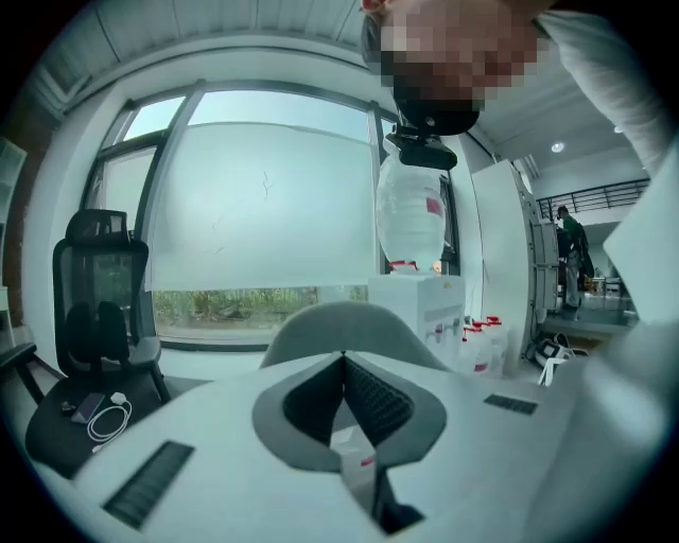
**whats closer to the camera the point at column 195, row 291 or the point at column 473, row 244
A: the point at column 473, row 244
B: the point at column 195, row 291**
B

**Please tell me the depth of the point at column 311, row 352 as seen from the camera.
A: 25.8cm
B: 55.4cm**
A

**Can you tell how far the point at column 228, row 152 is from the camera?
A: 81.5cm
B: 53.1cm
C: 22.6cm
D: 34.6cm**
A

